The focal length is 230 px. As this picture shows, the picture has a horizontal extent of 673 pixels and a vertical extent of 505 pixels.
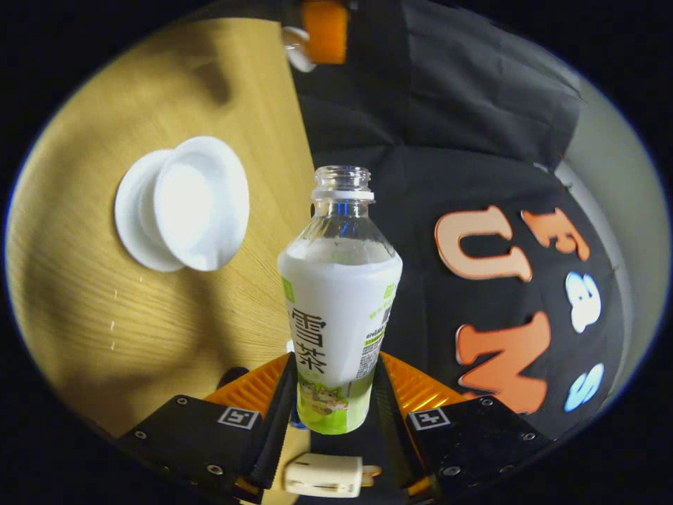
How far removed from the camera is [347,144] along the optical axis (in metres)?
0.81

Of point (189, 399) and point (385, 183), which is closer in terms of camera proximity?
point (189, 399)

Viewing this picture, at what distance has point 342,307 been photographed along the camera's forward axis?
83 millimetres

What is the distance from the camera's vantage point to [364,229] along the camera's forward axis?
0.10 m

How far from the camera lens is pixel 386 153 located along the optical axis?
76.0cm

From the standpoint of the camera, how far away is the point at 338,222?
0.307ft

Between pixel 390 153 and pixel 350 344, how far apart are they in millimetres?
841

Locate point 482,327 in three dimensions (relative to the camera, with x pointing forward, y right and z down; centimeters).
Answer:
(40.5, 33.5, 19.2)

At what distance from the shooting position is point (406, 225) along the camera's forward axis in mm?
636

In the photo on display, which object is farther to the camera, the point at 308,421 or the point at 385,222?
the point at 385,222

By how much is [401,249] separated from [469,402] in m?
0.55

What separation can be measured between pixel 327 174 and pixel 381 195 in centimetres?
66.7

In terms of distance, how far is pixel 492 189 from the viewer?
65.7 centimetres

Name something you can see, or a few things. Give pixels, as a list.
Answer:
- cup (195,203)

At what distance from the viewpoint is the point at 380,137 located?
0.77 meters

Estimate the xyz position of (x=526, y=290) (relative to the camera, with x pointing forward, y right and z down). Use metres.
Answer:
(0.425, 0.500, 0.107)

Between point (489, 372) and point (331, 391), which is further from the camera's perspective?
point (489, 372)

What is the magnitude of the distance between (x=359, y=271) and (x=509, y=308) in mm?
552
